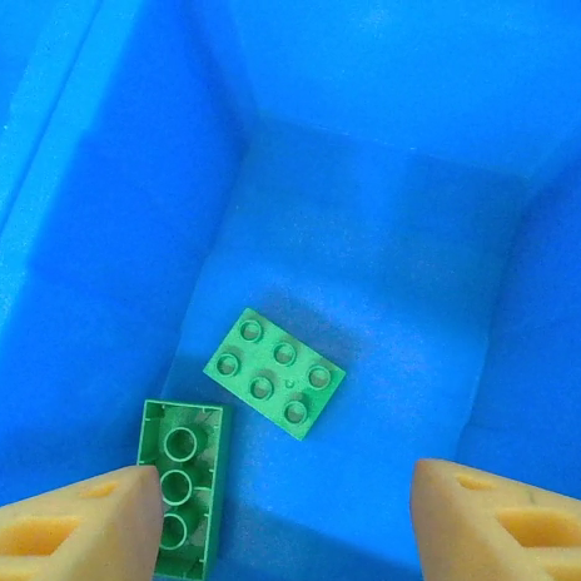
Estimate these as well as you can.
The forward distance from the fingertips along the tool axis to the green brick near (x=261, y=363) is 9 cm.
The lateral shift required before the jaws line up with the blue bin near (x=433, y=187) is 7 cm right.
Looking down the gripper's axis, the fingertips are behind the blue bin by 15 cm.
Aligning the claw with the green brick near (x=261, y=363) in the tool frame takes 1 cm left and 3 cm down.
